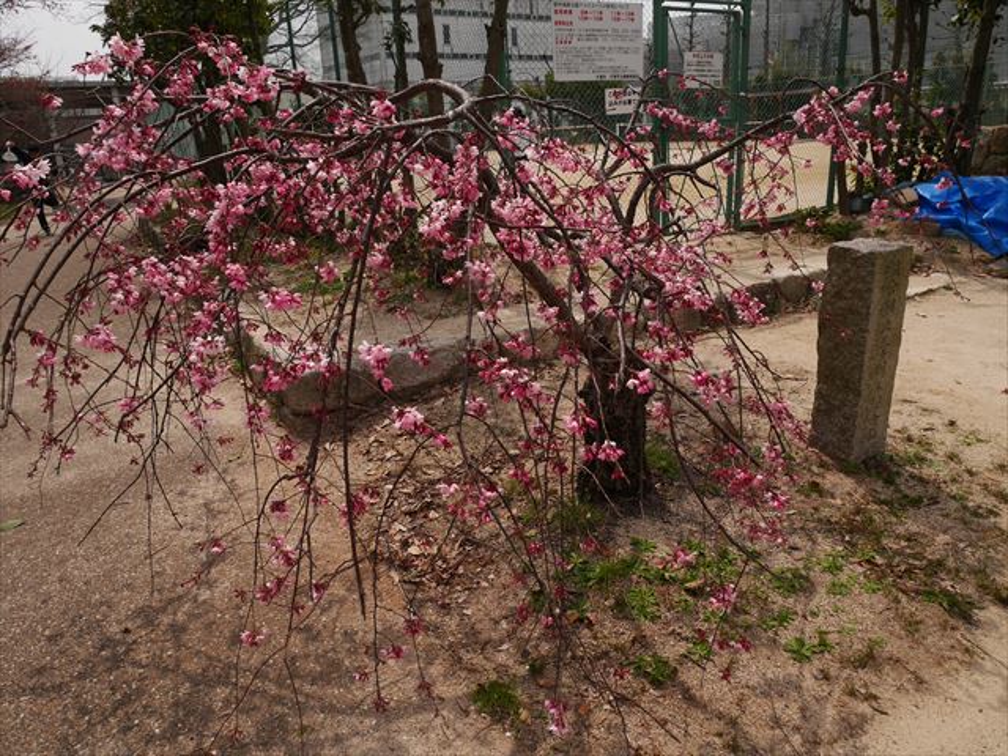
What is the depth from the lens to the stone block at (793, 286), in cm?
580.5
